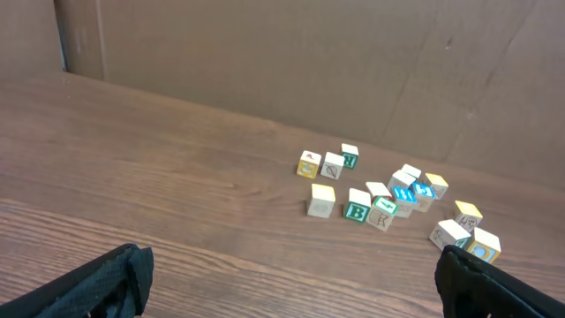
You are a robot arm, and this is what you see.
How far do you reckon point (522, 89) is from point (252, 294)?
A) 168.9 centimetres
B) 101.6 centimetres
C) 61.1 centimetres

C)

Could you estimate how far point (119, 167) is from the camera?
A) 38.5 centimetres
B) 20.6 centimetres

A)

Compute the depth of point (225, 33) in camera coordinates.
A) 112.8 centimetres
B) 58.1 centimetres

B)

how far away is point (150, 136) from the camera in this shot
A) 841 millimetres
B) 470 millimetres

B)

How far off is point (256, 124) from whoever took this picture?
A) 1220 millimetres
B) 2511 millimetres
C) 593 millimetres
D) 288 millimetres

C)

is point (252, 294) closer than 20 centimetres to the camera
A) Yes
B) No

B)

